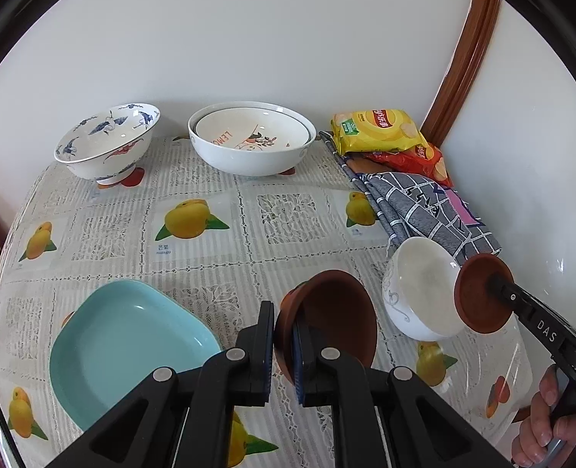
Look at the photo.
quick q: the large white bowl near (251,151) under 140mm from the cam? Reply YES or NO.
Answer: NO
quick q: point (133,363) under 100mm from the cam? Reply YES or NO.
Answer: NO
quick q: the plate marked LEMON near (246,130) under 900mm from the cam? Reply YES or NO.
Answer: YES
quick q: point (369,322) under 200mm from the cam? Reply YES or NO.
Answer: YES
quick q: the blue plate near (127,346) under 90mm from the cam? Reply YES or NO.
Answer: NO
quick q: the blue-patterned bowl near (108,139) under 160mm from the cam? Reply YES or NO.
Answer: NO
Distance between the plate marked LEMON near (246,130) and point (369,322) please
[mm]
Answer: 388mm
